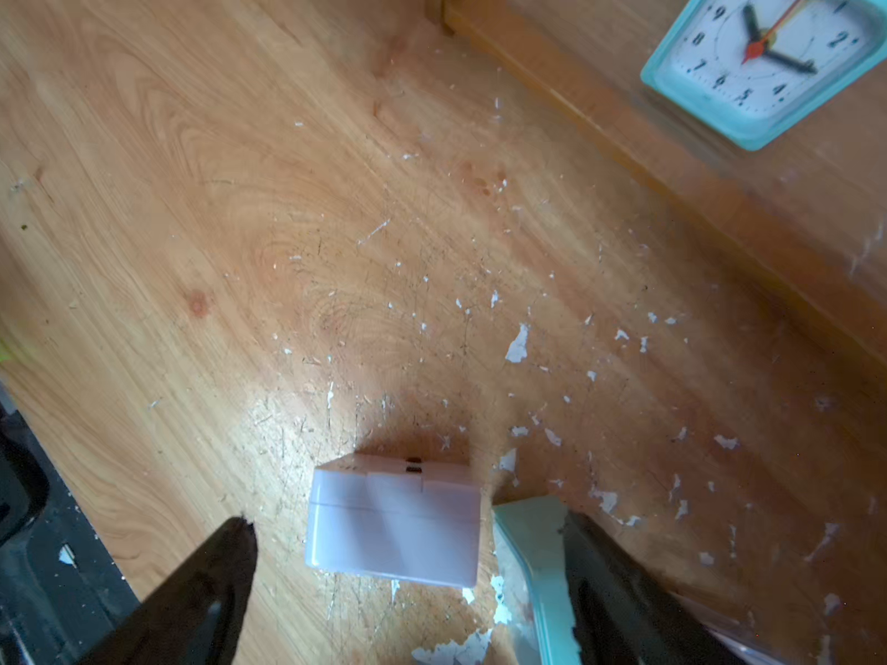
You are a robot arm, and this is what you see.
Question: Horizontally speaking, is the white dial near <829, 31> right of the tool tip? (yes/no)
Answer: Yes.

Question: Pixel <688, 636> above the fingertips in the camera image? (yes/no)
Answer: No.

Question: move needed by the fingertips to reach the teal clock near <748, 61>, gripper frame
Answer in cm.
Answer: Expressed in the hand's own frame, the displacement to the teal clock near <748, 61> is 12.7 centimetres to the right, 10.8 centimetres up and 10.4 centimetres forward.

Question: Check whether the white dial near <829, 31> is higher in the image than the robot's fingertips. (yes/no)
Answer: Yes.

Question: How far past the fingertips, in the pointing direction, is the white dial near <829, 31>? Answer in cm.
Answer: The approach-axis offset between the TCP and the white dial near <829, 31> is 8.4 centimetres.

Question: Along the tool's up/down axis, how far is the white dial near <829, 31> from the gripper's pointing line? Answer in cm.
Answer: Aligning the fingers with the white dial near <829, 31>, as seen in the wrist camera, takes a vertical move of 11.3 centimetres up.

